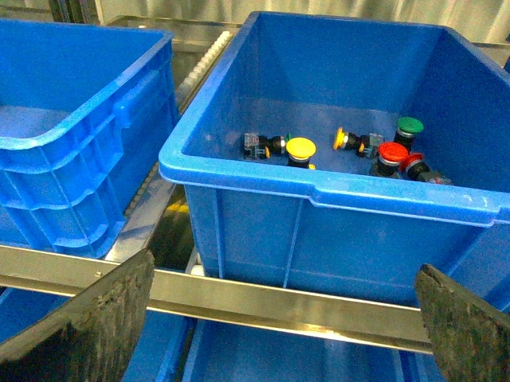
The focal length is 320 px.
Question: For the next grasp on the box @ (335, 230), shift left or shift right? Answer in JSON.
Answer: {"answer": "right"}

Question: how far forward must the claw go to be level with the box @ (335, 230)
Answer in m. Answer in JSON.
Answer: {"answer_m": 0.127}

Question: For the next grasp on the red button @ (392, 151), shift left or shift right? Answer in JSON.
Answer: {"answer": "right"}

